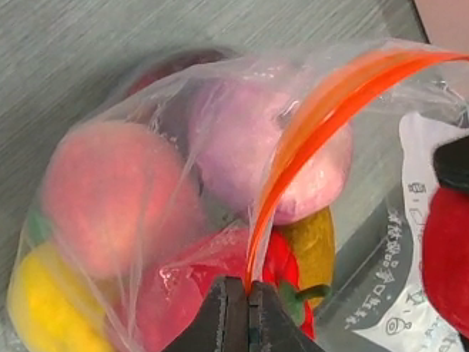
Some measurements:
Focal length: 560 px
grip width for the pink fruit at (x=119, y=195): 6.1 cm
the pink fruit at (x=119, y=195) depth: 23.3 cm
